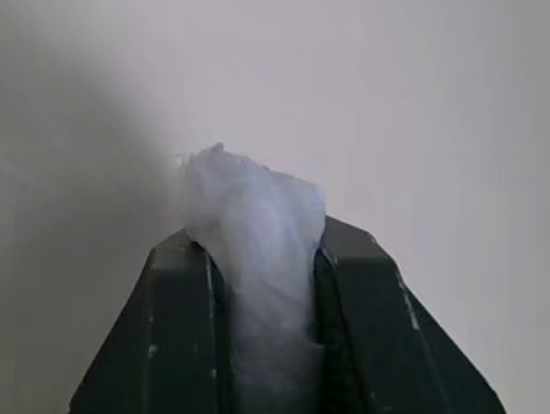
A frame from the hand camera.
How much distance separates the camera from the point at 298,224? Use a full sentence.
The depth of the point at 298,224 is 8.0 cm.

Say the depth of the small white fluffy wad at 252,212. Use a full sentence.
Along the camera's viewing axis, the small white fluffy wad at 252,212 is 8.0 cm out.

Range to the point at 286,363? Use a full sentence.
The estimated depth of the point at 286,363 from the camera is 7.1 cm.

